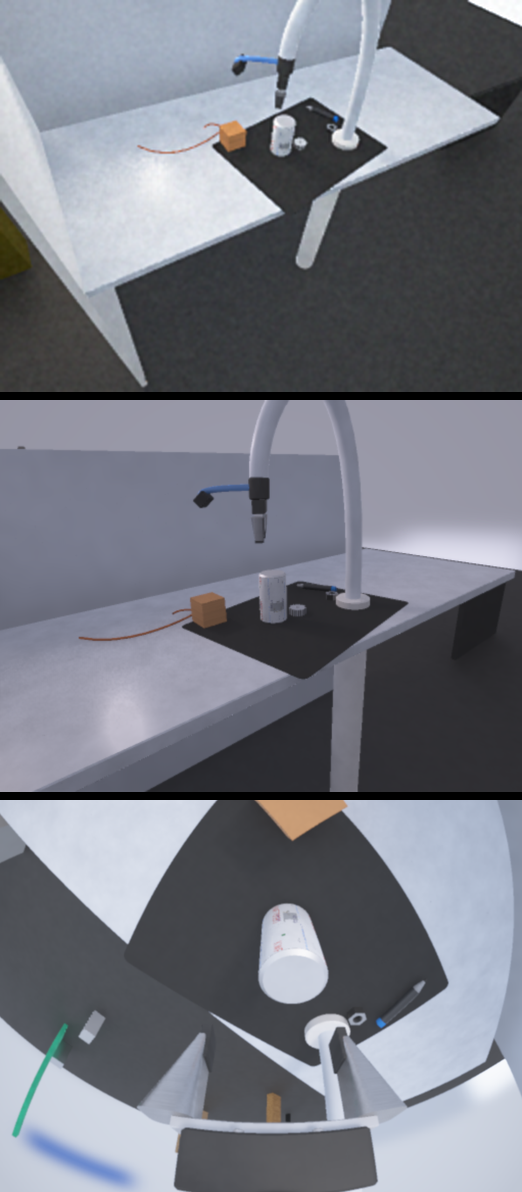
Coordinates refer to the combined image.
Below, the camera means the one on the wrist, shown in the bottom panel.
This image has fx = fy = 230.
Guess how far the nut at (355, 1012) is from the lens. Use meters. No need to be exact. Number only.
0.39
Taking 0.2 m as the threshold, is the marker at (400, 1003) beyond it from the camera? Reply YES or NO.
YES
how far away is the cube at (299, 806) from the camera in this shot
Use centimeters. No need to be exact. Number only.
15
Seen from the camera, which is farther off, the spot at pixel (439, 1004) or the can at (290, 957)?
spot at pixel (439, 1004)
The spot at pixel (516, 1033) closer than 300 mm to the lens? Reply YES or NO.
NO
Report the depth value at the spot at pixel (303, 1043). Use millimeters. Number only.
482
